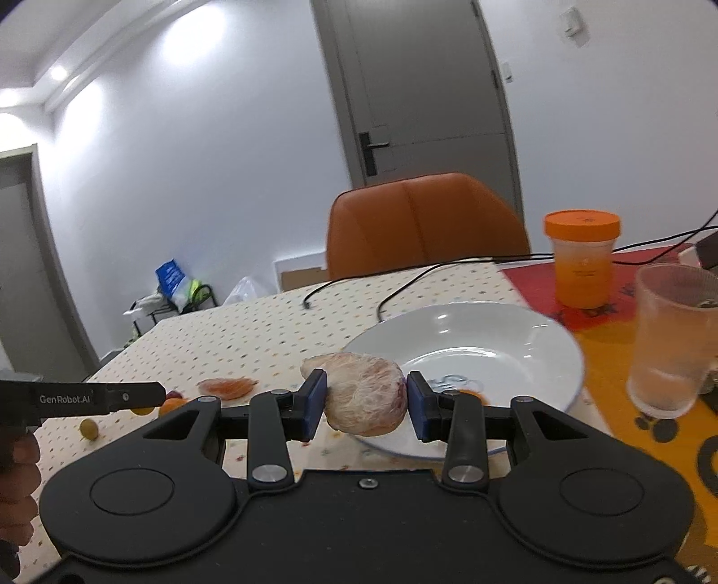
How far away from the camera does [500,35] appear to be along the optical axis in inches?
46.70

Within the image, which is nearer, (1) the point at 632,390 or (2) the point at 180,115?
(1) the point at 632,390

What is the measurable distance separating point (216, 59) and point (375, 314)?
77.57 inches

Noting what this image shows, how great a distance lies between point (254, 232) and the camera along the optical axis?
1843 mm

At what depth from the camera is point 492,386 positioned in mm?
265

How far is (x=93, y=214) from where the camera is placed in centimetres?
186.8

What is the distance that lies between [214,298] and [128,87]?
167.5cm

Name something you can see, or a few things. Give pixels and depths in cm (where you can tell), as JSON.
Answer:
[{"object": "white plate", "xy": [471, 333], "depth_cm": 33.0}, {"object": "orange-lidded jar", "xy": [582, 261], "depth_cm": 33.5}, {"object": "clear plastic cup", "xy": [673, 337]}]

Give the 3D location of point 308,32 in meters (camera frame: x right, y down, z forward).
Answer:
(-0.329, -1.456, 1.393)

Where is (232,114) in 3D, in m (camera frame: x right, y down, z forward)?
(-0.779, -1.047, 1.595)

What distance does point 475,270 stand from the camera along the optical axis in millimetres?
544

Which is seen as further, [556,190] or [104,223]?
[104,223]

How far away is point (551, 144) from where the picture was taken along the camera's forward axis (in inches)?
44.51

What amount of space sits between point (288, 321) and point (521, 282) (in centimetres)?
35.6

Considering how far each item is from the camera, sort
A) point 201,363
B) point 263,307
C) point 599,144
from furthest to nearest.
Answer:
point 599,144 > point 263,307 > point 201,363

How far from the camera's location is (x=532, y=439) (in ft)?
0.217

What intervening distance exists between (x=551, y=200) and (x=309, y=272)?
130.0 cm

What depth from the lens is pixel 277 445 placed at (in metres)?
0.067
